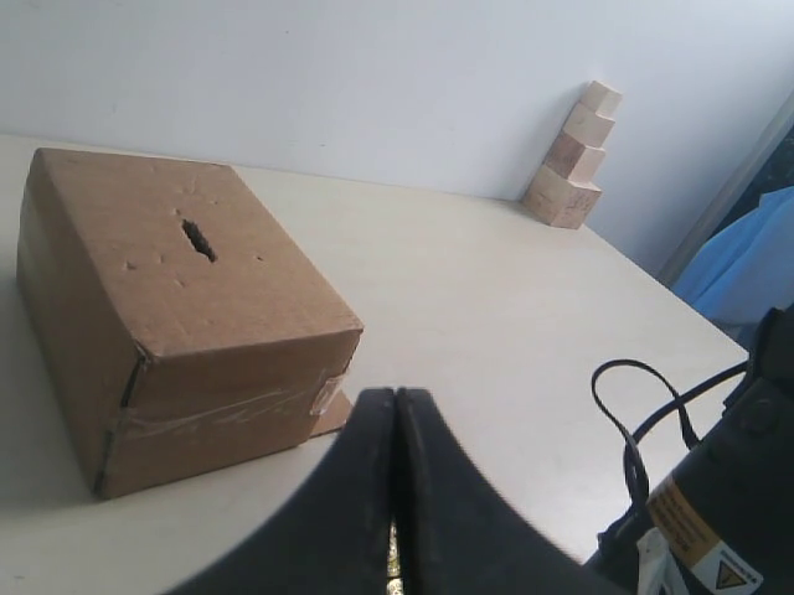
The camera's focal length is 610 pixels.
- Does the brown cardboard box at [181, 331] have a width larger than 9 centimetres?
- Yes.
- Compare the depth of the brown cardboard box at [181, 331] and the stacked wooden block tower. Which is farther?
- The stacked wooden block tower.
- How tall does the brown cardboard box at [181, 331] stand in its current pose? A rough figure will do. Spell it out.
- Eleven centimetres.
